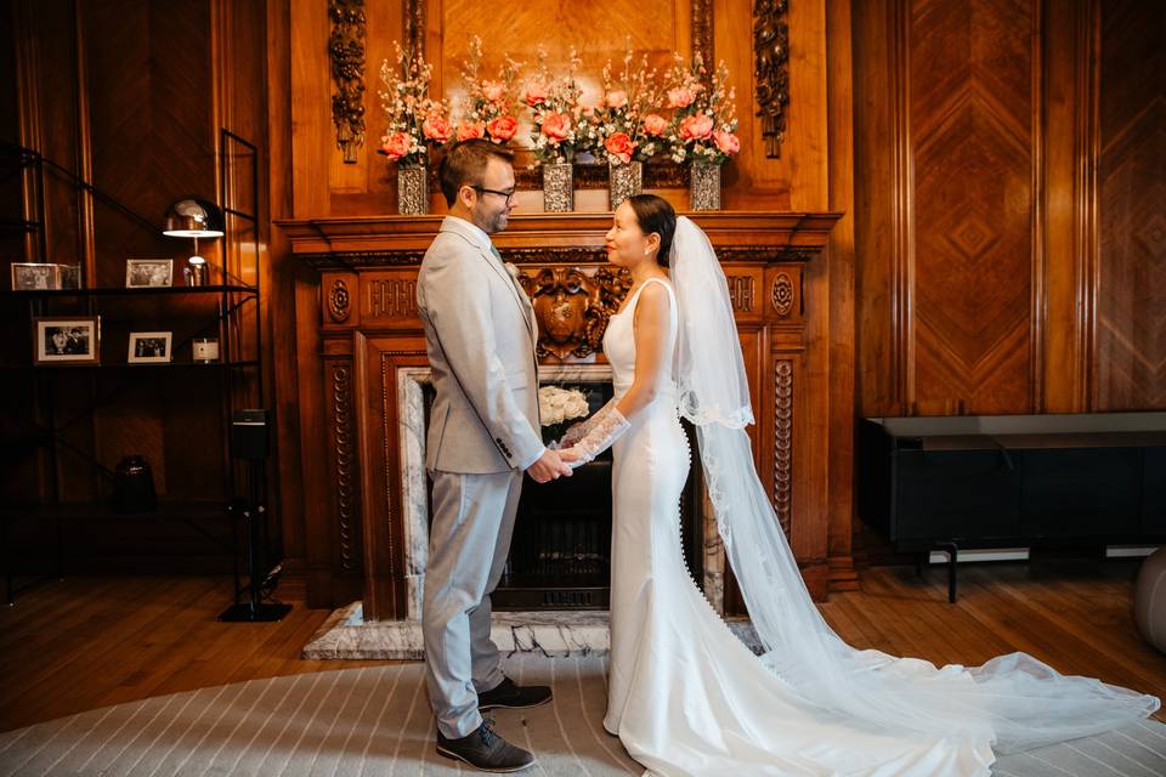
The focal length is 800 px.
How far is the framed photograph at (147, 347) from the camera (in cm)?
456.2
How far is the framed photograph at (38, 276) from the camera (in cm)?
441.4
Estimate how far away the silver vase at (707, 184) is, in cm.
385.8
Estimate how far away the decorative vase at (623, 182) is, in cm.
385.0
